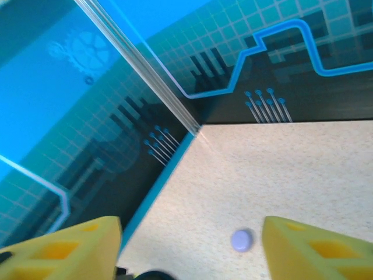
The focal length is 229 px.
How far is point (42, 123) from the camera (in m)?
0.662
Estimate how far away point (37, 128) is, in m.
0.655
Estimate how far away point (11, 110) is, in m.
0.615
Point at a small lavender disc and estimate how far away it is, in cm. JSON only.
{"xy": [242, 239], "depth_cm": 51.2}
